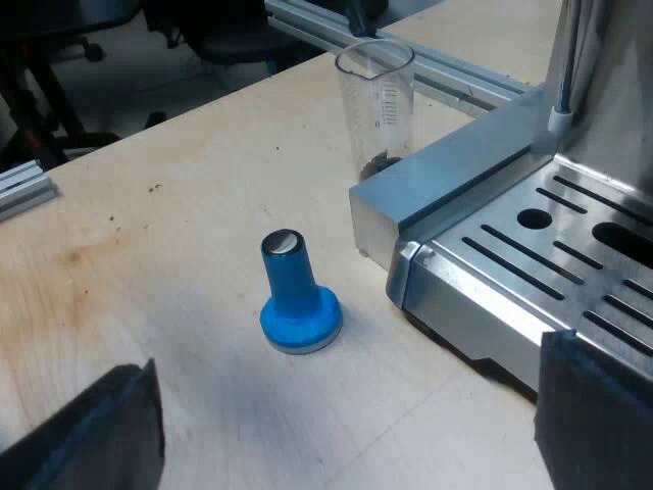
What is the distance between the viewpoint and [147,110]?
2.204 meters

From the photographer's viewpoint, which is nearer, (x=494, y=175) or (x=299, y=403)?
(x=299, y=403)

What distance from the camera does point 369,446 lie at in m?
0.324

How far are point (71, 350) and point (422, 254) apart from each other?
0.232 metres

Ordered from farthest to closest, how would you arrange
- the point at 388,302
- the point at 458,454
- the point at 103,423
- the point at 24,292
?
the point at 24,292
the point at 388,302
the point at 458,454
the point at 103,423

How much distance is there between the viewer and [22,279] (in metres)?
0.462

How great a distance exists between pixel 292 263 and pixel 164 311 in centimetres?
12.0

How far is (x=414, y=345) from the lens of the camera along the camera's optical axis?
0.370m

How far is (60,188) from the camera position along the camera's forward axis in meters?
0.548

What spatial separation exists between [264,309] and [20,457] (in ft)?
1.040

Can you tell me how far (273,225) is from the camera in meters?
0.474

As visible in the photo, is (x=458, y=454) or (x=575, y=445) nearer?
(x=575, y=445)

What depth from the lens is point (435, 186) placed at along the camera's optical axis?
0.399 m

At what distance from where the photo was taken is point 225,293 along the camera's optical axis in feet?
1.390

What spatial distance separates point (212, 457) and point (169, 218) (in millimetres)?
225

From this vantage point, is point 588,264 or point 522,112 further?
point 522,112

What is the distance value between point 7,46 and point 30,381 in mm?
913

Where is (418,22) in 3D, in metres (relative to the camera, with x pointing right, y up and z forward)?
(0.094, 0.266, 0.714)

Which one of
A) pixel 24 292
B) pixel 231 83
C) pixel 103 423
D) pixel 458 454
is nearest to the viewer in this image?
pixel 103 423

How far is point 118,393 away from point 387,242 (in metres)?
0.319

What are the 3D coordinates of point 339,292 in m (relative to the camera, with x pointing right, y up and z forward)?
(0.002, -0.024, 0.411)

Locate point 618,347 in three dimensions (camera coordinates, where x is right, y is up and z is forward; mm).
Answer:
(128, -41, 284)

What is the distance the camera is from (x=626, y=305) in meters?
0.302
